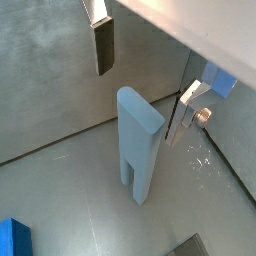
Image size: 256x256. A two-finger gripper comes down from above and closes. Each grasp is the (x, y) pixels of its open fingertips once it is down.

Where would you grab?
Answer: [[111, 106], [168, 163]]

